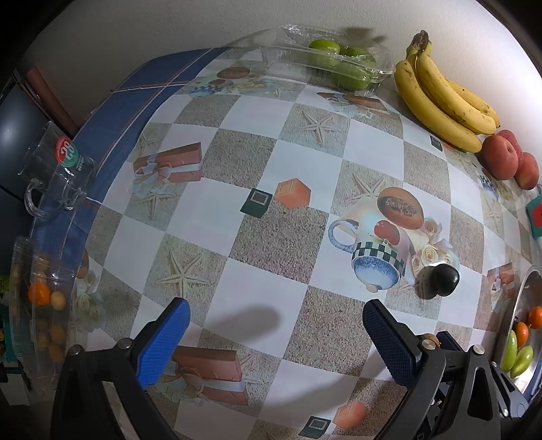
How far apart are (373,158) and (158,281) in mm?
235

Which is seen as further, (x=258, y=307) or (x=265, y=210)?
(x=265, y=210)

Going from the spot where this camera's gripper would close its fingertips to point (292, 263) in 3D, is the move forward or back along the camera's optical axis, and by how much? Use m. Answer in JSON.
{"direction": "forward", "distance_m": 0.030}

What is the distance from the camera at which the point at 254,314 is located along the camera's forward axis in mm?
150

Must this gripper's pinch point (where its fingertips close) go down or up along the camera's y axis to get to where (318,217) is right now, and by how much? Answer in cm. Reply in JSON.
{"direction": "up", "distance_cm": 5.2}

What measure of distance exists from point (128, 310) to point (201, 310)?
80mm

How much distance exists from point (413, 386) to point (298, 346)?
0.107 metres

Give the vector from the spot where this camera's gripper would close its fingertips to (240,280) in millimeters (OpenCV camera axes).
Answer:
(-26, -2, 28)

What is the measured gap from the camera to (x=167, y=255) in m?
0.166

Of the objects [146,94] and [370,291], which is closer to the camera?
[370,291]

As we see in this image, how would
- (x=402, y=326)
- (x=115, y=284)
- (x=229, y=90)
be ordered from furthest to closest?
(x=229, y=90)
(x=115, y=284)
(x=402, y=326)

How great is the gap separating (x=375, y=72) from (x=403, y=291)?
0.257 m

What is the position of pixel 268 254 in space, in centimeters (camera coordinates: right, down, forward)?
(-0.5, 1.3, 16.3)

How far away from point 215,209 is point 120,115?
0.963 feet

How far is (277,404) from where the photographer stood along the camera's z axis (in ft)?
0.417

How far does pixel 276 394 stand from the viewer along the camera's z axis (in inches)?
5.12

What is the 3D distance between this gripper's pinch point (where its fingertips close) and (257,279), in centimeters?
3.0

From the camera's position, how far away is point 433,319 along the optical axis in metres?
0.139

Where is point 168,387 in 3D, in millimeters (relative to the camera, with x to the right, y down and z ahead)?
(-94, 132, 130)

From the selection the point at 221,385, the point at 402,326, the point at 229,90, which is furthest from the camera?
the point at 229,90

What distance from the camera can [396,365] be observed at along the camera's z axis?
0.066m

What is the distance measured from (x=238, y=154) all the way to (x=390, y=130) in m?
0.176

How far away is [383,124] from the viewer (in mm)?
196

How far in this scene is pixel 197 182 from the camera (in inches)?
7.22

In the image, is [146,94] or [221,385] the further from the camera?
[146,94]

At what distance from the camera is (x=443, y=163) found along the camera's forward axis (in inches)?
7.03

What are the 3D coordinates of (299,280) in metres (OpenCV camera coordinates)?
(0.019, 0.032, 0.156)
